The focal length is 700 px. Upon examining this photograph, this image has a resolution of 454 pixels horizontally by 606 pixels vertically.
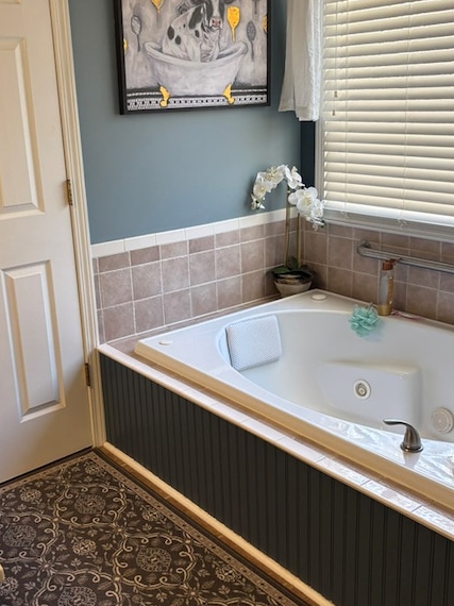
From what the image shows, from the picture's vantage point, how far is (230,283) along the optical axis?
10.9 ft

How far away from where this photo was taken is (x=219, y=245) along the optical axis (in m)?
3.23

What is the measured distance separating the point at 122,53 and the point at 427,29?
47.0 inches

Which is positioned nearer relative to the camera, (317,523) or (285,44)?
(317,523)

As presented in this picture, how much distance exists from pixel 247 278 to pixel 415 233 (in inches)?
32.6

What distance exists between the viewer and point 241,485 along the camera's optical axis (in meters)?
2.33

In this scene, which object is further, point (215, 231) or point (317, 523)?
point (215, 231)

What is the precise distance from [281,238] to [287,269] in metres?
0.16

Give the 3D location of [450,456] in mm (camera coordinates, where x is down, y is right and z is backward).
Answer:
(427, 619, -1981)

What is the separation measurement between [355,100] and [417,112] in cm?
34

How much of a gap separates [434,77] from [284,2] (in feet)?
2.82

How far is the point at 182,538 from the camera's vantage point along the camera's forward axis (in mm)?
2431

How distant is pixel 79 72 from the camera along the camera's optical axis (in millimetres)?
2624

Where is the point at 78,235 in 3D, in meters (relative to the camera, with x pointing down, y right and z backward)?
(-0.27, -0.60, -2.76)

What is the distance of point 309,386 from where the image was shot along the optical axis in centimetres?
309

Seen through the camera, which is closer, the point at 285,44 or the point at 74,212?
the point at 74,212

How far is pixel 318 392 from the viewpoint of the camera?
10.1ft

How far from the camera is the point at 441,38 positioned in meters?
2.70

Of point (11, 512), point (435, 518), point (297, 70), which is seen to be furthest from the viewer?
point (297, 70)

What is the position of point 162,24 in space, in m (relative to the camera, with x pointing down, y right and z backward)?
(-1.12, -0.26, -2.78)

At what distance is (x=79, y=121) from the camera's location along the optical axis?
2.66 m

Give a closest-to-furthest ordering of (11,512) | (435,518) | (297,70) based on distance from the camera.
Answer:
(435,518) → (11,512) → (297,70)

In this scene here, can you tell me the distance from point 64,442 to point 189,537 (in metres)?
0.79
